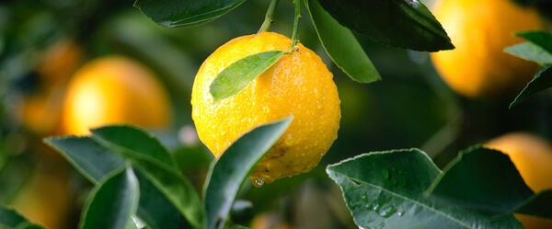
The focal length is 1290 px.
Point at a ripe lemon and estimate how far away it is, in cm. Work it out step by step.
Location: (270, 104)
Endpoints: (197, 74), (337, 131)
Apparent size = √((337 - 197)² + (131 - 74)²) = 151 px
Real size ≈ 6.4 cm
Depth = focal length × real size / apparent size = 1290 × 6.4 / 151 = 54.7 cm
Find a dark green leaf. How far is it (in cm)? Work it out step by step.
Location: (482, 182)
Endpoints: (435, 179), (532, 191)
Apparent size = √((532 - 435)² + (191 - 179)²) = 98 px
Real size ≈ 4.0 cm
Depth = focal length × real size / apparent size = 1290 × 4.0 / 98 = 52.7 cm
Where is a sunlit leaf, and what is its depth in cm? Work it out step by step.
Location: (242, 74)
Endpoints: (211, 94), (281, 51)
Apparent size = √((281 - 211)² + (94 - 51)²) = 82 px
Real size ≈ 3.4 cm
Depth = focal length × real size / apparent size = 1290 × 3.4 / 82 = 53.5 cm
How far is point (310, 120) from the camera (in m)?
0.54
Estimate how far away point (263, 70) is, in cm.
53.4
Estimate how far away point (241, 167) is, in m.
0.54
